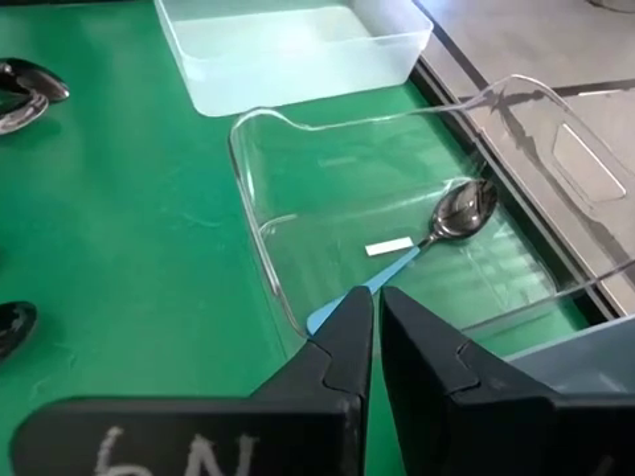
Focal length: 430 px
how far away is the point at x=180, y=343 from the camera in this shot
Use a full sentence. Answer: From the viewpoint of this photo, the point at x=180, y=343 is 29.0 centimeters away.
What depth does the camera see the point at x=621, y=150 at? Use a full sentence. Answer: The estimated depth of the point at x=621, y=150 from the camera is 175.7 centimeters.
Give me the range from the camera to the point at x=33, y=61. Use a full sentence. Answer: In camera coordinates, the point at x=33, y=61 has a depth of 43.0 centimeters.
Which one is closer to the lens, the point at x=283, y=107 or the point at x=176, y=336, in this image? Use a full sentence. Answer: Comparing the point at x=283, y=107 with the point at x=176, y=336, the nearer to the camera is the point at x=176, y=336.
